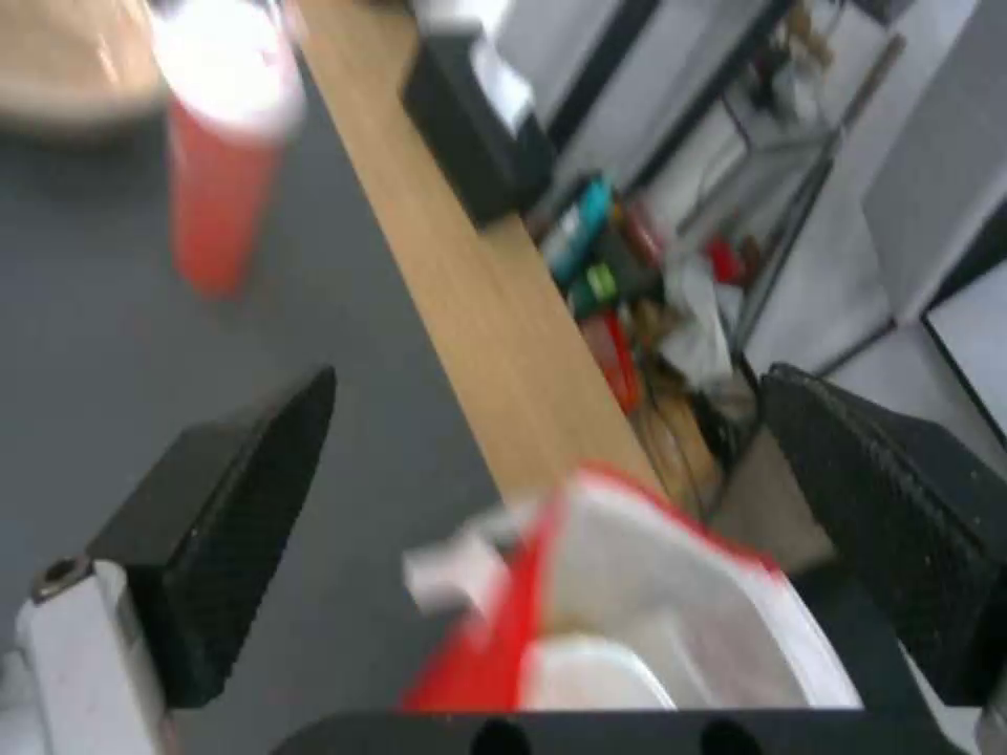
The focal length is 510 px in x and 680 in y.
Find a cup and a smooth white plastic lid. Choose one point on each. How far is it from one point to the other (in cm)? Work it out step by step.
Cup: pixel (236, 111), depth ≈ 35.5 cm
Smooth white plastic lid: pixel (226, 54), depth ≈ 33.6 cm
Gap in the image plane ≈ 2.2 cm
Depth gap = 35.5 - 33.6 = 1.9 cm
Total distance = √(gap in the image plane² + depth gap²) = √(2.2² + 1.9²) = 2.9 cm
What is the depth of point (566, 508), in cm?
26.3
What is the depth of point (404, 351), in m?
0.57
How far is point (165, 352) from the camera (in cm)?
43.0
